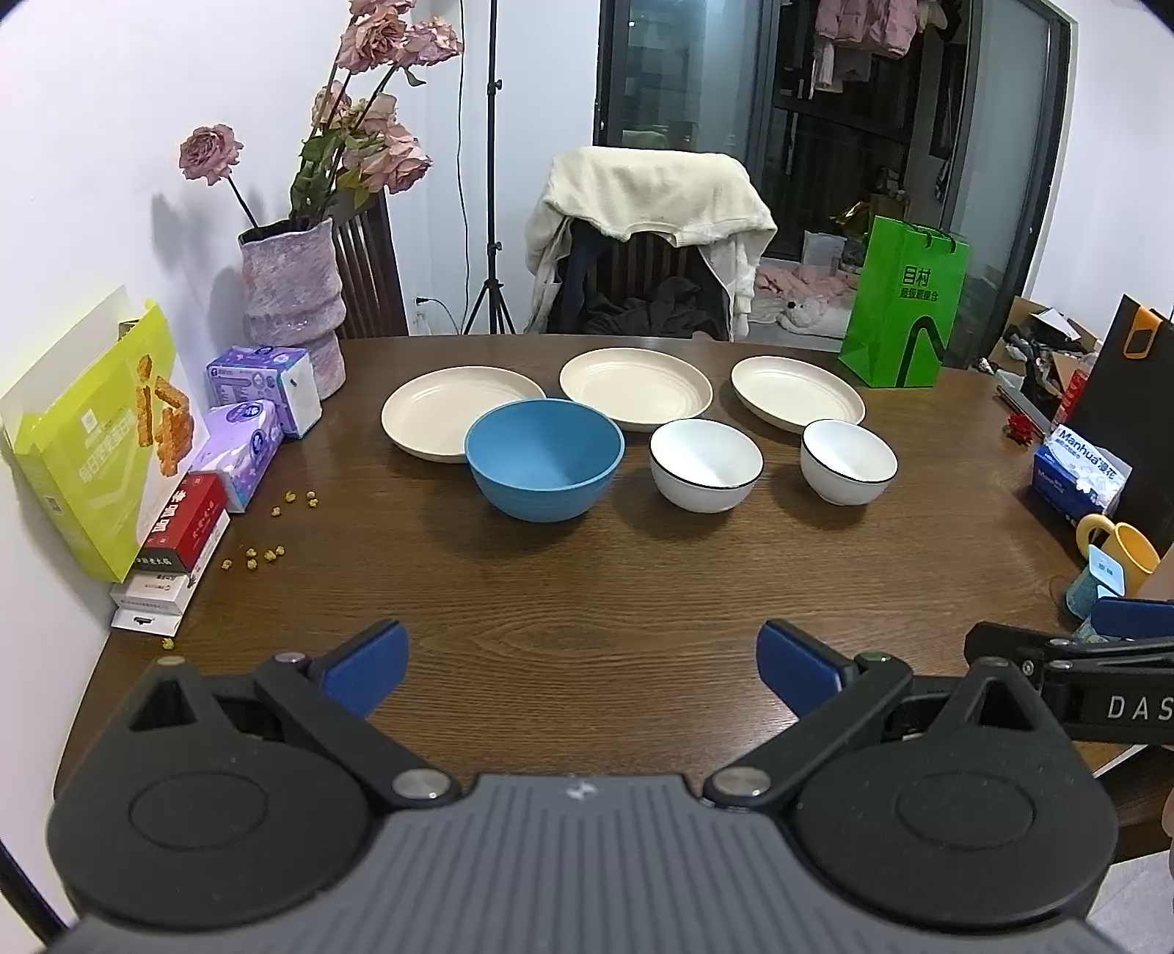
The z-distance from the camera to the blue bowl is 584 mm.
Along the camera's viewing axis, the green bag is 732 mm out.
The blue bowl has a width of 148 mm.
The Euclidean distance from the green bag seen at (907, 301) to the blue bowl seen at (545, 457) measures 636 mm.
